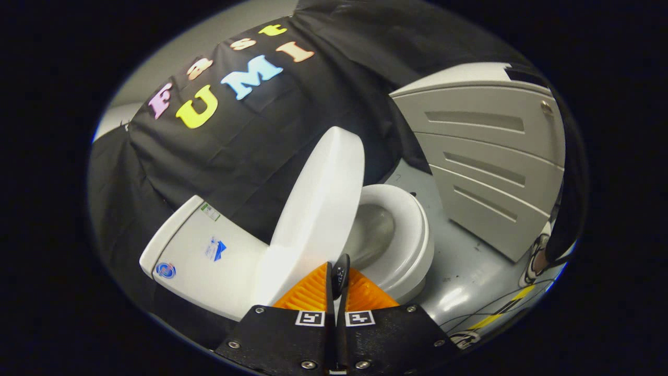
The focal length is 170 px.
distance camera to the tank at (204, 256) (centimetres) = 26
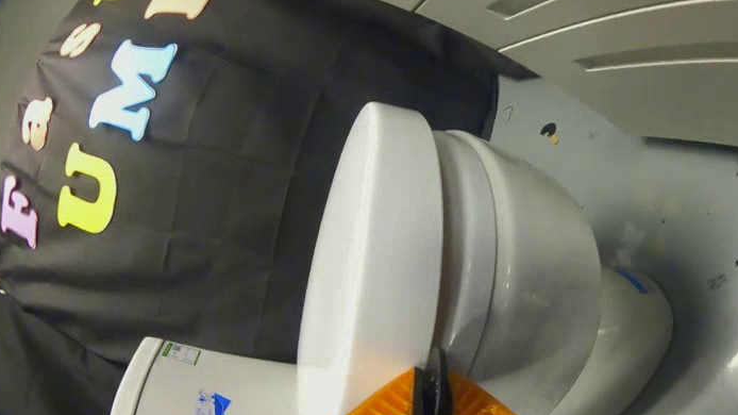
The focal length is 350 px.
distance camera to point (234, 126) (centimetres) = 94
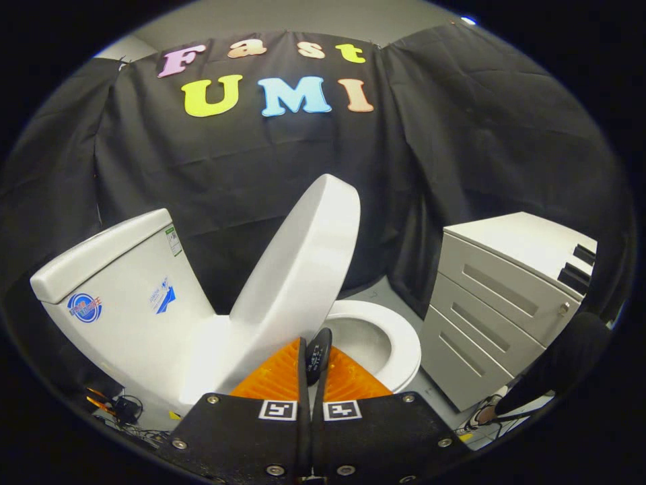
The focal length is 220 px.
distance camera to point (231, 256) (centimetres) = 94
